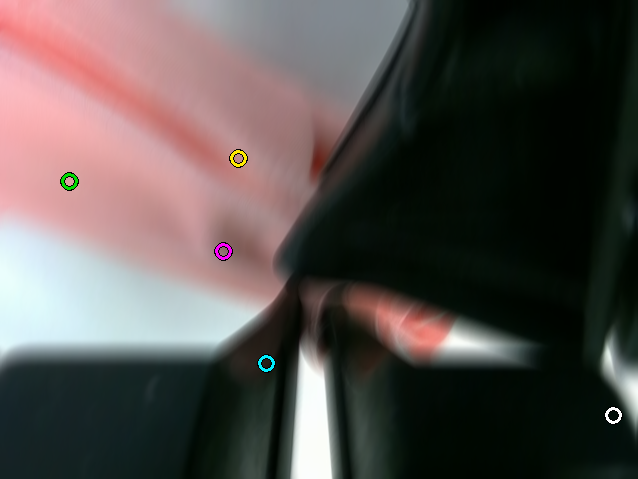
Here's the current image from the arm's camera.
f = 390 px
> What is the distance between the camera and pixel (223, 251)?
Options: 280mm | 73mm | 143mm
143mm
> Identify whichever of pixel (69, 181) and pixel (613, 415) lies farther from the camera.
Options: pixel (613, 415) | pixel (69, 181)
pixel (69, 181)
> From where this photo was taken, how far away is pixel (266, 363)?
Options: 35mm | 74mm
74mm
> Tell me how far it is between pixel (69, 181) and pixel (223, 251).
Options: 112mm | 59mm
59mm
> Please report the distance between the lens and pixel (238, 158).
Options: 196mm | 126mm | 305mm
126mm
